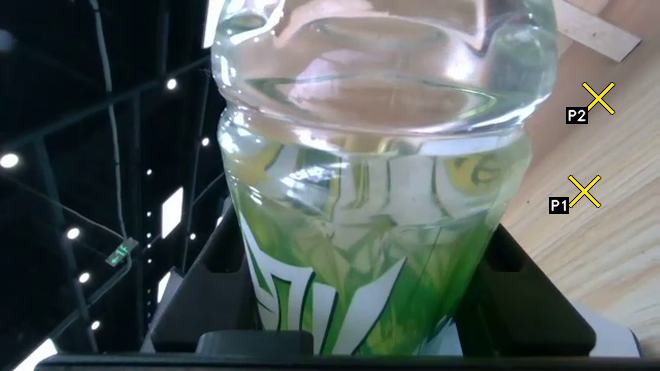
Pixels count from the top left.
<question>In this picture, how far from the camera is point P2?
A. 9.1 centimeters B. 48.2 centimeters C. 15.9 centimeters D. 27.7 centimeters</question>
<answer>D. 27.7 centimeters</answer>
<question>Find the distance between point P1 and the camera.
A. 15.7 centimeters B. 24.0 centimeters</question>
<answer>B. 24.0 centimeters</answer>
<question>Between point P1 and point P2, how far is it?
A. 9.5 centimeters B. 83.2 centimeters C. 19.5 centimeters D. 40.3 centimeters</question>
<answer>A. 9.5 centimeters</answer>
